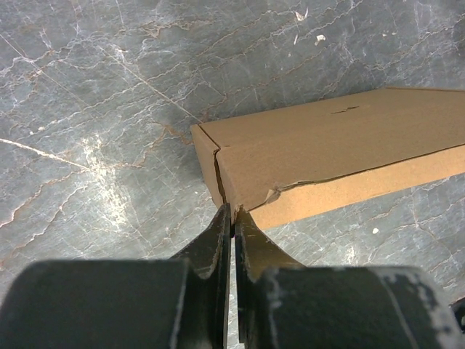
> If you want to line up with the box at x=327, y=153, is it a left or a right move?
right
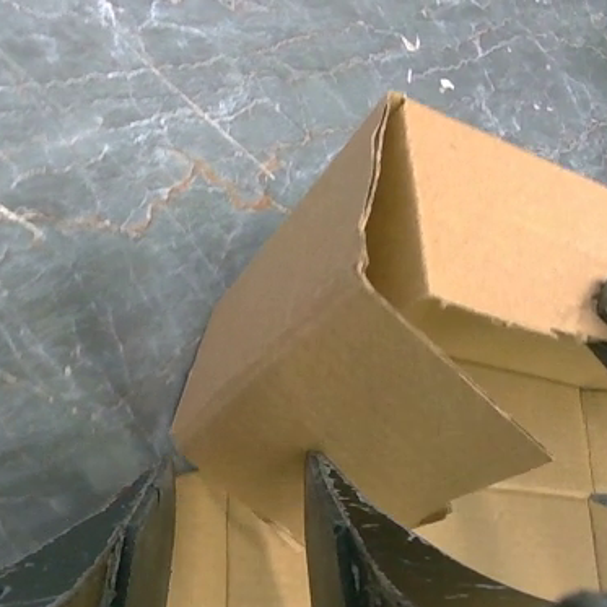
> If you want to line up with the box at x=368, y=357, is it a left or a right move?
right
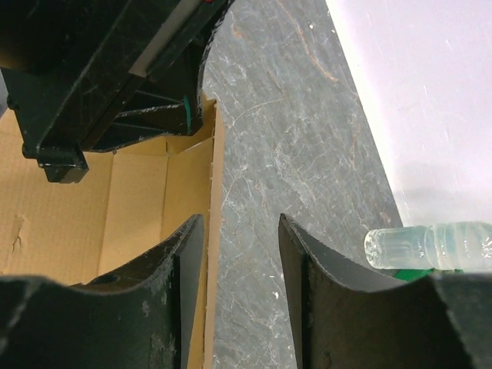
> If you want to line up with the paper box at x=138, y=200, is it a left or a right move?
left
